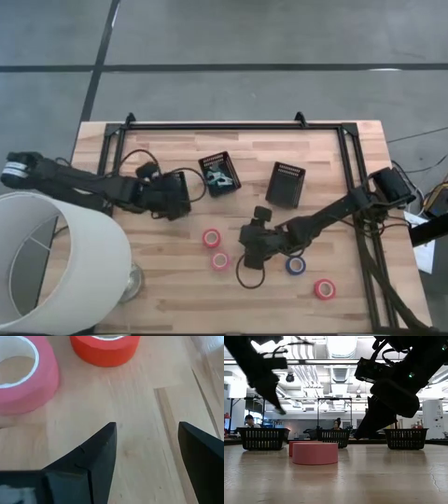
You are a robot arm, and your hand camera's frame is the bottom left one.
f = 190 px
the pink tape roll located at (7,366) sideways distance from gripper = Left 4.3 inches.
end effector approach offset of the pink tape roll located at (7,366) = 1.9 inches.
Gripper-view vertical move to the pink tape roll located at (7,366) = Up.
